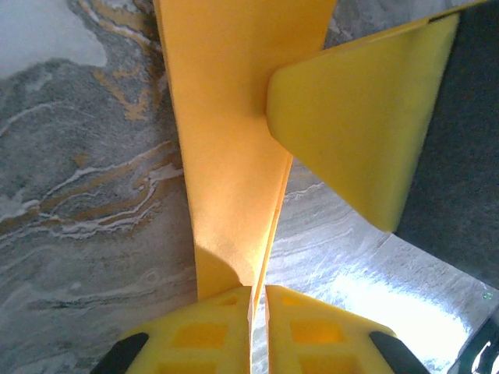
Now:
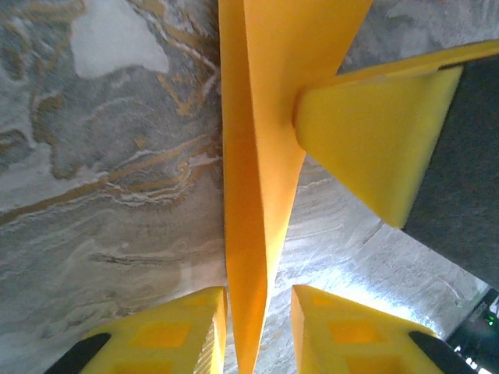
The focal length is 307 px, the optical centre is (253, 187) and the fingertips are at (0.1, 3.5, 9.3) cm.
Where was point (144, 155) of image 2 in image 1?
[87, 174]
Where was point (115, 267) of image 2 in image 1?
[66, 313]
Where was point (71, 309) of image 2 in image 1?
[12, 370]
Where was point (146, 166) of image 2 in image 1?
[91, 187]
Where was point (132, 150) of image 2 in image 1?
[70, 170]
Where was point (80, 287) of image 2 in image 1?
[21, 343]
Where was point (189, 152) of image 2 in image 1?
[149, 164]
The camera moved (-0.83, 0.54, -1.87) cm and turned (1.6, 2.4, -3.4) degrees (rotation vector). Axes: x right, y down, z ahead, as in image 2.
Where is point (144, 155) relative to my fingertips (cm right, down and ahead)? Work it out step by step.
In image 1: (87, 174)
Lens distortion: small
With the camera's turn undone = (87, 174) rotated by (-1.6, -2.4, 3.4) degrees = (71, 172)
Parallax in x = 71 - 144 = -73 px
Pixels from centre = 71 - 253 = -182 px
Depth = (focal length · move right - pixels from centre · move ahead) / parallax = (307 · (-0.83) - (-182) · (-1.87)) / (-73) = (-254.81 - 340.34) / (-73) = -595.15 / (-73) = 8.2 cm
Right of the camera = (x - centre x) · depth / focal length = (144 - 253) · 8.2 / 307 = -2.9 cm
Down from the camera = (y - centre y) · depth / focal length = (155 - 187) · 8.2 / 307 = -0.9 cm
Offset = (right, down, depth) - fingertips = (-2.9, -0.9, 8.2) - (0.1, 3.5, 9.3) = (-3.0, -4.4, -1.1) cm
Between the fingers? no
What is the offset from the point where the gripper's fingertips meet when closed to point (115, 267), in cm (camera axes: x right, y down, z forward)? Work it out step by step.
In image 1: (66, 313)
Lens distortion: small
With the camera's turn undone = (66, 313) rotated by (-1.6, -2.4, 3.4) degrees = (38, 315)
Parallax in x = 38 - 115 = -77 px
Pixels from centre = 38 - 253 = -215 px
Depth = (focal length · move right - pixels from centre · move ahead) / parallax = (307 · (-0.83) - (-215) · (-1.87)) / (-77) = (-254.81 - 402.05) / (-77) = -656.86 / (-77) = 8.5 cm
Right of the camera = (x - centre x) · depth / focal length = (115 - 253) · 8.5 / 307 = -3.8 cm
Down from the camera = (y - centre y) · depth / focal length = (267 - 187) · 8.5 / 307 = 2.2 cm
Offset = (right, down, depth) - fingertips = (-3.8, 2.2, 8.5) - (0.1, 3.5, 9.3) = (-3.9, -1.3, -0.8) cm
Between the fingers? maybe
